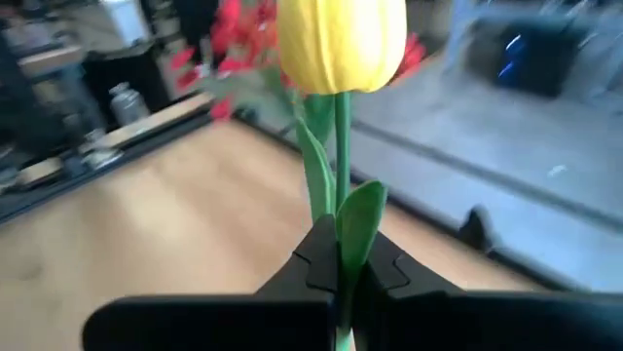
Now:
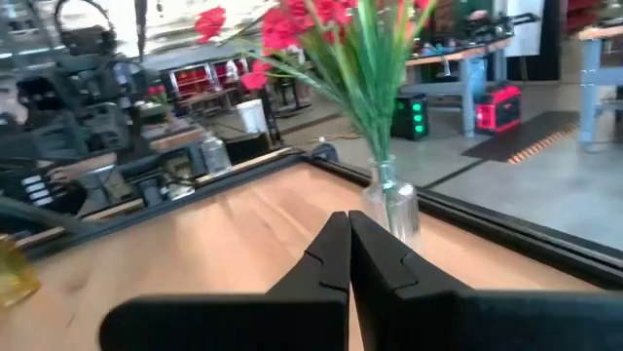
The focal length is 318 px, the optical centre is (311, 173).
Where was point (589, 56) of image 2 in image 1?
out of view
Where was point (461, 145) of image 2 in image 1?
hidden
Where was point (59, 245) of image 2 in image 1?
out of view
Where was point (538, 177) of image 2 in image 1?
[411, 100]
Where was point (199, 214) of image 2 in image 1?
[135, 183]
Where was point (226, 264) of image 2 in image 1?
[188, 237]
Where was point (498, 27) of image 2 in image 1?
out of view
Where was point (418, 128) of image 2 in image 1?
hidden
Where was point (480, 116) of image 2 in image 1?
hidden
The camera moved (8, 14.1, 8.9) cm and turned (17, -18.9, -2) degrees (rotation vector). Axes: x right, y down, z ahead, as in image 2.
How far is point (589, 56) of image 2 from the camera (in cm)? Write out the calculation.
Same point in image 1: out of view, so can't triangulate
Depth ≈ 231.4 cm
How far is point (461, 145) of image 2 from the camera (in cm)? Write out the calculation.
Same point in image 1: hidden, so can't triangulate
Depth ≈ 304.7 cm
